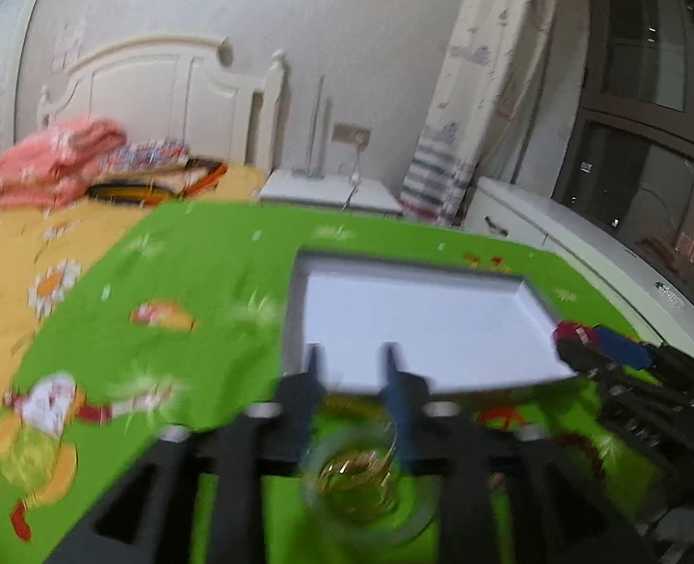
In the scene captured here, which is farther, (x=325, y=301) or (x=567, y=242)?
(x=567, y=242)

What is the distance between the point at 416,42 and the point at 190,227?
1.338 meters

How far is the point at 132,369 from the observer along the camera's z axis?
0.174 meters

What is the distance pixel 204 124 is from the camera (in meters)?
1.123

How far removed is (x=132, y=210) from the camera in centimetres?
76.5

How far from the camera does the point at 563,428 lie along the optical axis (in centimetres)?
18.5

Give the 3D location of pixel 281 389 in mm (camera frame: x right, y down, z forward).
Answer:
(-21, 34, 89)

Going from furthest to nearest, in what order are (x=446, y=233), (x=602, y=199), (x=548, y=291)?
(x=602, y=199) > (x=446, y=233) > (x=548, y=291)

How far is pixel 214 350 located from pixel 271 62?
4.389 ft

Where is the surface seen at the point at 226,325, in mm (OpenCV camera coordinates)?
(-100, 36, 234)

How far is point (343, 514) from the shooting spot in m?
0.126

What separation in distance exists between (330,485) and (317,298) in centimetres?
17.7

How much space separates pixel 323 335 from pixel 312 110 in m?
1.255

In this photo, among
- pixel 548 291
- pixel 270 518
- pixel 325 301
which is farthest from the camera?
pixel 548 291

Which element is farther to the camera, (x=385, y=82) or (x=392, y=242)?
(x=385, y=82)

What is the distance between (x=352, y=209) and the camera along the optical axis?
1.045m

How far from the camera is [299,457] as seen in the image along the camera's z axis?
0.064 meters

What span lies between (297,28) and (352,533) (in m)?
1.521

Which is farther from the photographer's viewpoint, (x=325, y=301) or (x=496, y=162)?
(x=496, y=162)

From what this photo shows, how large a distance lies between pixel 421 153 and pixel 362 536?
1.213 meters

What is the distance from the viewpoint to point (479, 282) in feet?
1.111

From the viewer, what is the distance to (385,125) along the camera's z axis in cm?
126.3

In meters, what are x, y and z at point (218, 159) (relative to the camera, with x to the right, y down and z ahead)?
(-0.555, -0.527, 1.143)
